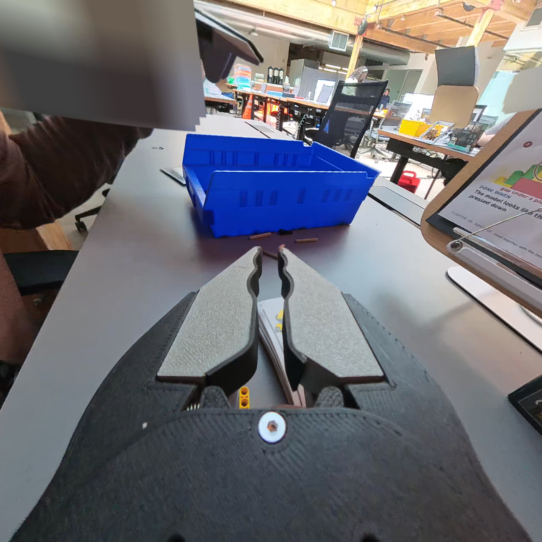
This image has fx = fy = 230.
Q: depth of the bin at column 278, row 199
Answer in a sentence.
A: The camera is separated from the bin at column 278, row 199 by 0.338 m.
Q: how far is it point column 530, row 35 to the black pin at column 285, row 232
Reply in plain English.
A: Straight-line distance, point column 530, row 35 to the black pin at column 285, row 232: 8.471 m.
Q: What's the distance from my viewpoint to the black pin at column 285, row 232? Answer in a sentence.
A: The z-distance from the camera to the black pin at column 285, row 232 is 0.380 m.
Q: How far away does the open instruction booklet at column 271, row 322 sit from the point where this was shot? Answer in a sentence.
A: From the viewpoint of this photo, the open instruction booklet at column 271, row 322 is 0.214 m away.
